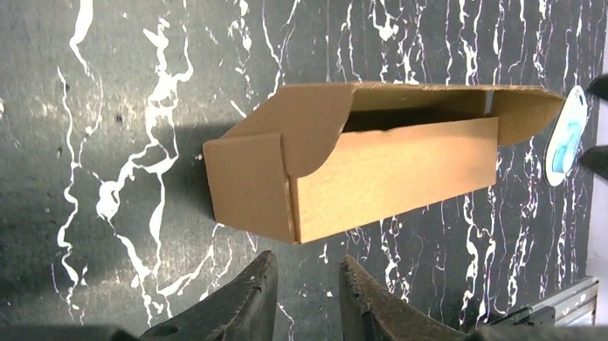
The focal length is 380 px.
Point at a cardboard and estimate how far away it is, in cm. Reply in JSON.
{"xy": [348, 153], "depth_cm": 18.3}
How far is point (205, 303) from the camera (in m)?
0.09
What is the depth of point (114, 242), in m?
0.21
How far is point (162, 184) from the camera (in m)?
0.22
